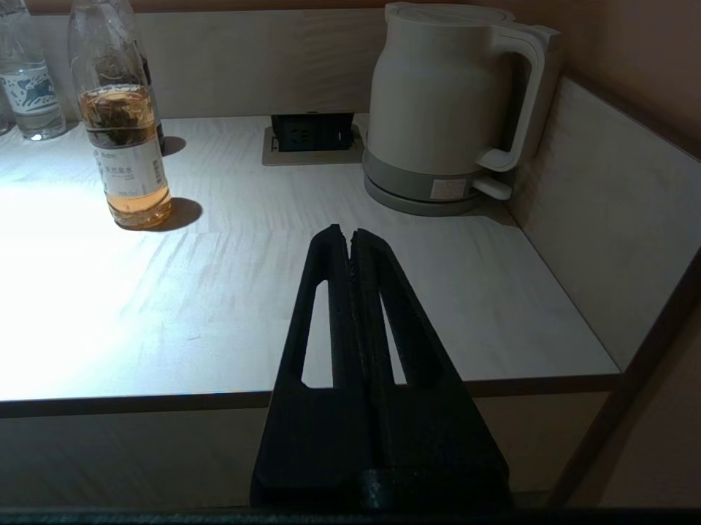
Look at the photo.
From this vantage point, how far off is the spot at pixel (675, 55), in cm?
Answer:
approx. 32.0 centimetres
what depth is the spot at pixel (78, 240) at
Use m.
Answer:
approx. 0.456 metres
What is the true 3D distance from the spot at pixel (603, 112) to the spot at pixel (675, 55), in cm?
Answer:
approx. 5.2 centimetres
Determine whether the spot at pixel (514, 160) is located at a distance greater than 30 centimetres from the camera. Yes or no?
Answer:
yes
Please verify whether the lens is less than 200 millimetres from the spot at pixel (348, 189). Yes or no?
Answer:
no
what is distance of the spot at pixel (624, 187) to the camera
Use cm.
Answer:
approx. 34.4 centimetres
